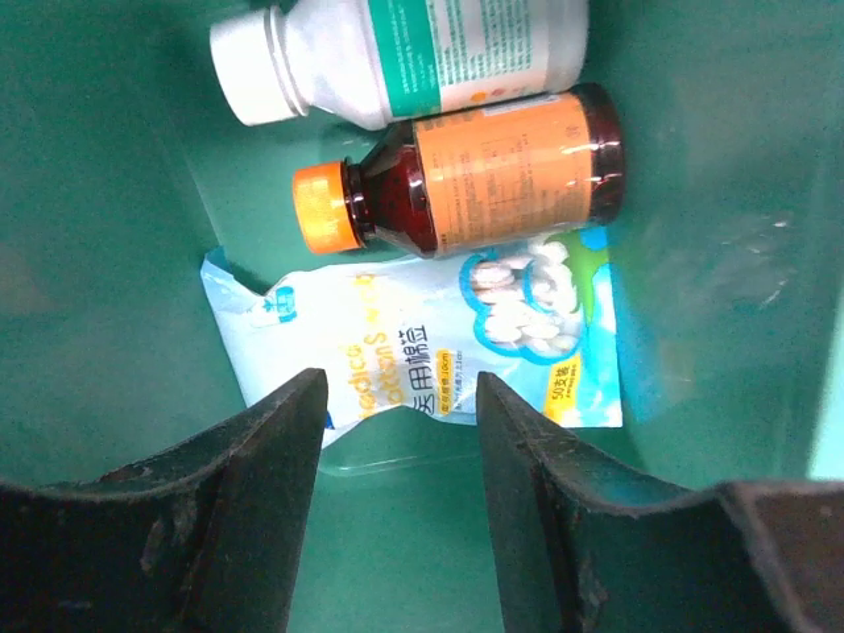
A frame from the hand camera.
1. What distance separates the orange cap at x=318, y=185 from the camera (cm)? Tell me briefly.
15.8 centimeters or so.
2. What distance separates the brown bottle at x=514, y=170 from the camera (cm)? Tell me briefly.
15.0 centimeters or so.
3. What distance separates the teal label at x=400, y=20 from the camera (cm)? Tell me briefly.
13.0 centimeters or so.
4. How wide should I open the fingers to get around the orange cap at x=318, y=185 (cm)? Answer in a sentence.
I'd estimate 1.5 centimeters.
